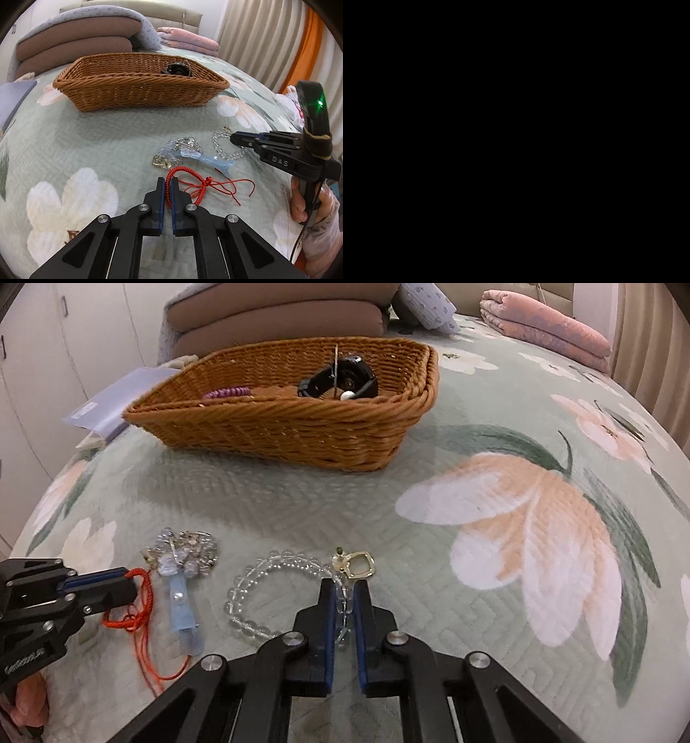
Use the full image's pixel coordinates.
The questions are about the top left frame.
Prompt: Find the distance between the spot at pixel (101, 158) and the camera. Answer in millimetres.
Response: Roughly 130 mm from the viewpoint.

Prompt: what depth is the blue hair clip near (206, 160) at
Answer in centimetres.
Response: It's about 14.2 cm away.

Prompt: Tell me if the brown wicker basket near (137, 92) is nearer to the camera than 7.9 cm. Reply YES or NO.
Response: NO

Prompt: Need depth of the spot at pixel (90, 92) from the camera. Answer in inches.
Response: Its depth is about 5.4 in.

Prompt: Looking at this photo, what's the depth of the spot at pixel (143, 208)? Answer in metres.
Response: The depth is 0.076 m.

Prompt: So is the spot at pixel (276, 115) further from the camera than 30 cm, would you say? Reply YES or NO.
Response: YES

